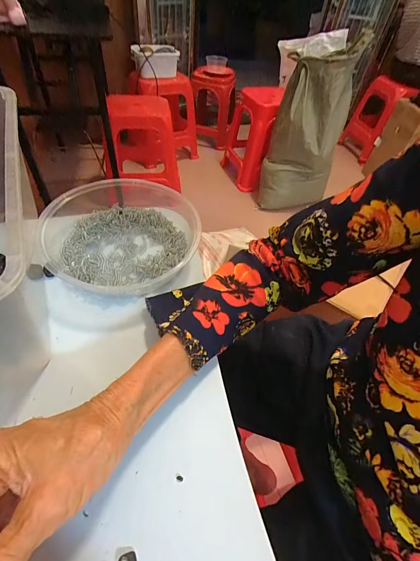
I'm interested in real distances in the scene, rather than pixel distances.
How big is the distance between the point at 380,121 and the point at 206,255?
187.5 cm

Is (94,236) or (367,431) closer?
(367,431)

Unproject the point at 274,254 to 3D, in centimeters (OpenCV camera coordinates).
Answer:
(6.7, -2.7, 29.8)

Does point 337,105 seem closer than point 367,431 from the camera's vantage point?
No

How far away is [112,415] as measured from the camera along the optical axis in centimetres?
18.9

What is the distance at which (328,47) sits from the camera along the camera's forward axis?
1496mm

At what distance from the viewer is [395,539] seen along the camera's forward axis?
0.263 meters

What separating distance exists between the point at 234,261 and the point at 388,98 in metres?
2.472

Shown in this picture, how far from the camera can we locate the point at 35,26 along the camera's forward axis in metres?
1.107

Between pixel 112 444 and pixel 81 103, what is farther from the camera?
pixel 81 103

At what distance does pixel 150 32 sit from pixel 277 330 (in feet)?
6.526

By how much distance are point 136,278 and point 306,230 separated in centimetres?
19.7

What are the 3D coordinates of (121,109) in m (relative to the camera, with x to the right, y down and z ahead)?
(-0.392, -0.760, 1.268)

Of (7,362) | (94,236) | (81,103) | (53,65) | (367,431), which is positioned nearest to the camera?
(7,362)

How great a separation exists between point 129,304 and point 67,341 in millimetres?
72

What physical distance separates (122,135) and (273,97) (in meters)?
0.875

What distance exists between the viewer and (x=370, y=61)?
2.051 metres

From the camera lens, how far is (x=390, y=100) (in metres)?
1.983

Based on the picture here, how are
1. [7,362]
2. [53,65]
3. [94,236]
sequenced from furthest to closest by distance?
[53,65], [94,236], [7,362]

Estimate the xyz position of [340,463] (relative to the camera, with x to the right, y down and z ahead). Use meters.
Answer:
(0.153, 0.213, 0.333)

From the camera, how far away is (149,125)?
1358 millimetres

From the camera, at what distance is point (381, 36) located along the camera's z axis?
2.039 meters

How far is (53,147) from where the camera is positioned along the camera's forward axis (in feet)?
5.803
